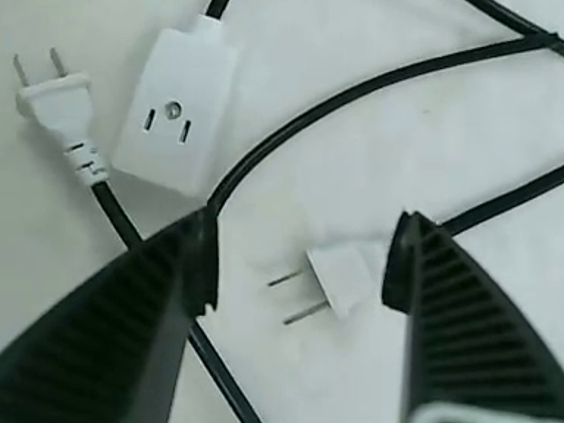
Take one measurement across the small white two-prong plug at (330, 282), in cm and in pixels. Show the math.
Actual size: about 2.2 cm
Opposite edges: (323, 246), (337, 317)
Size in pixels = sqrt((337 - 323)^2 + (317 - 246)^2) = 72 px
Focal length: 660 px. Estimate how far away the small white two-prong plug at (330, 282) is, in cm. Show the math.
Depth = focal length * actual size / size in pixels = 660 * 2.2 / 72 = 20.2 cm
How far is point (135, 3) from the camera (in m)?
0.22
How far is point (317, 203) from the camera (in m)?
0.21
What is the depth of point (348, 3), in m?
0.21
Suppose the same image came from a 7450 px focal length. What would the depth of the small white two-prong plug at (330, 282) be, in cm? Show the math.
Depth = focal length * actual size / size in pixels = 7450 * 2.2 / 72 = 227.6 cm
